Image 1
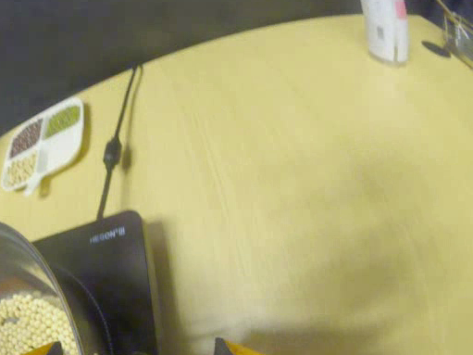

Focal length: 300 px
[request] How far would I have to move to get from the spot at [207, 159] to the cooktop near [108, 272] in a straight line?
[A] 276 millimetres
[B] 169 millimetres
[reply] [B] 169 millimetres
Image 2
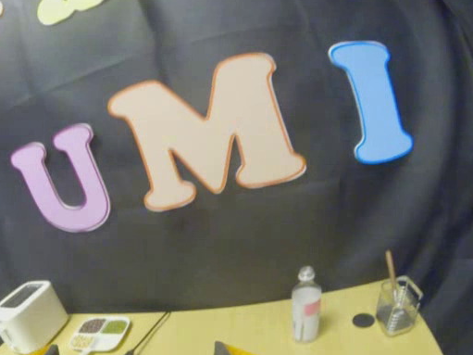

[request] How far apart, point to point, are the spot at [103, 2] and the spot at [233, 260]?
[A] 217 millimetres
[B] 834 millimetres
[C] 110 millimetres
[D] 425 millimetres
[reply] [B] 834 millimetres
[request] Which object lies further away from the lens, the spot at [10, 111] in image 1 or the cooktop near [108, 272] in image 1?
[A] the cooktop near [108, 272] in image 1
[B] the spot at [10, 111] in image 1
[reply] [B] the spot at [10, 111] in image 1
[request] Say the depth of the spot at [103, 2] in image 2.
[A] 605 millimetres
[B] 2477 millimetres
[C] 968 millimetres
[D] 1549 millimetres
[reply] [A] 605 millimetres
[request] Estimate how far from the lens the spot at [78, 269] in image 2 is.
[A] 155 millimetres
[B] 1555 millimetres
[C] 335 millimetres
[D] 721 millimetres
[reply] [D] 721 millimetres
